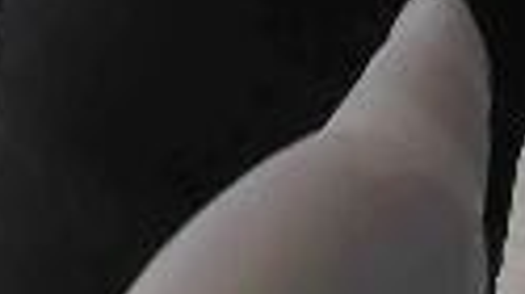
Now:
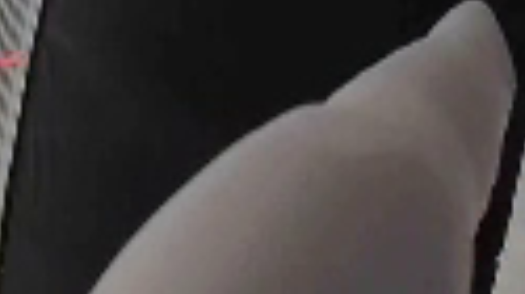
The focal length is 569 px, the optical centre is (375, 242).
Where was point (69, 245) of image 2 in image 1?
out of view
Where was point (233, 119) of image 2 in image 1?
[162, 195]
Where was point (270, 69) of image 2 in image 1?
[199, 141]
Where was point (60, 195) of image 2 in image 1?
out of view
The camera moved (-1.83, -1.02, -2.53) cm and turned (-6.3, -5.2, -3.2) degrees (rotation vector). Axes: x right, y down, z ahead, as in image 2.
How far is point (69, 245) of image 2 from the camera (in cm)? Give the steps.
Same point in image 1: out of view, so can't triangulate
Estimated depth ≈ 111.8 cm
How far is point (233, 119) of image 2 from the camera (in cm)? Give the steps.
Same point in image 1: (162, 195)
Lens distortion: too large to triangulate
Estimated depth ≈ 86.6 cm
